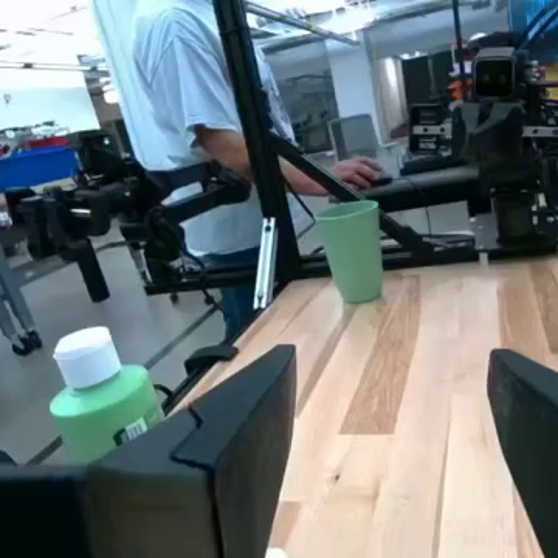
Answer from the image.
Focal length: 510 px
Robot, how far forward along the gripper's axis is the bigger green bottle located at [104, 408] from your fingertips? 0.112 m.
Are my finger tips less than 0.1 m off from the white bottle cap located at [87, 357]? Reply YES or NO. NO.
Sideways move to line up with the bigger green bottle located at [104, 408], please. 0.130 m left.
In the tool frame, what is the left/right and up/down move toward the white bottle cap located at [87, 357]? 0.139 m left; 0.065 m down.
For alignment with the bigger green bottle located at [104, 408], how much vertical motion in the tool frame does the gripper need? 0.088 m down.
